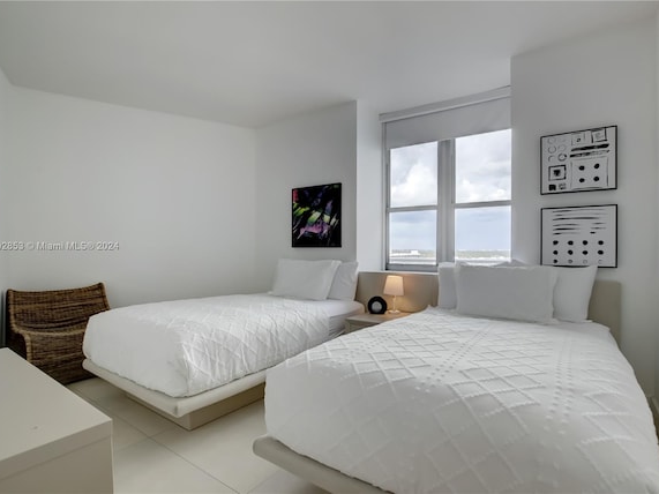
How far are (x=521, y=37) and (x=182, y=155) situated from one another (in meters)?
3.64

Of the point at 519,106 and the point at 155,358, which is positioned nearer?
the point at 155,358

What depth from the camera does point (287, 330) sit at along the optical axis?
8.97 feet

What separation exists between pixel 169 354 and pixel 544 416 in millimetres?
1899

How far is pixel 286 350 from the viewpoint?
2697 mm

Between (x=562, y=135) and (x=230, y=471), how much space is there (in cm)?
316

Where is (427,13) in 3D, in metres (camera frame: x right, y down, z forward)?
(0.65, -1.54, 2.37)

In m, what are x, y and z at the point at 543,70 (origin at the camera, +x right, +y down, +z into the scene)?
(1.69, -1.39, 2.81)

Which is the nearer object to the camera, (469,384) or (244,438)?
(469,384)

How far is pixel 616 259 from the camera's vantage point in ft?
8.28

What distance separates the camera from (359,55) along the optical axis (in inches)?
116

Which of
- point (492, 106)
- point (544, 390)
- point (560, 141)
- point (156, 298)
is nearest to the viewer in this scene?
point (544, 390)

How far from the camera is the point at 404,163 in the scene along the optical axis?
4174 mm

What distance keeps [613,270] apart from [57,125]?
4999mm

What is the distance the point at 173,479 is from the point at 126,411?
996 mm

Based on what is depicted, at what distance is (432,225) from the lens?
3.93m

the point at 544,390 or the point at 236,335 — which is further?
the point at 236,335

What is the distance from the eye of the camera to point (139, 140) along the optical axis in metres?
4.07

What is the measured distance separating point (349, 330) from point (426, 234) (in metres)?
1.42

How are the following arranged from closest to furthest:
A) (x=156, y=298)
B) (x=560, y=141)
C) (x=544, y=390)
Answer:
1. (x=544, y=390)
2. (x=560, y=141)
3. (x=156, y=298)

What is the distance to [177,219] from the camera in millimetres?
4360

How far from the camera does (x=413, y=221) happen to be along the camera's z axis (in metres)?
4.07

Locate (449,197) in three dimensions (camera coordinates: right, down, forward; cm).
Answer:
(128, -52, 382)
